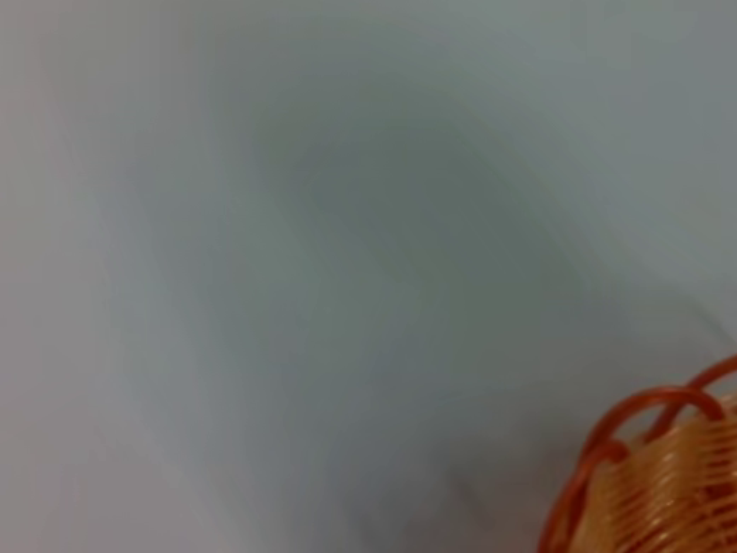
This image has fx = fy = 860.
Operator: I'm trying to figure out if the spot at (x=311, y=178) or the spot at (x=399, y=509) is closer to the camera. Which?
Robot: The spot at (x=399, y=509)
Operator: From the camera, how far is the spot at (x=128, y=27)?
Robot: 25.9 centimeters
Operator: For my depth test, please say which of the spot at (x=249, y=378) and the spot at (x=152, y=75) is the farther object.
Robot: The spot at (x=152, y=75)
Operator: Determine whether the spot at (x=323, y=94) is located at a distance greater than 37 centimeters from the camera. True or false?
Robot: False
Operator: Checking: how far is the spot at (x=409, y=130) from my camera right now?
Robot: 26.3 centimeters
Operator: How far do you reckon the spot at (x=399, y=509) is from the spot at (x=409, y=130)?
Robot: 11.4 centimeters
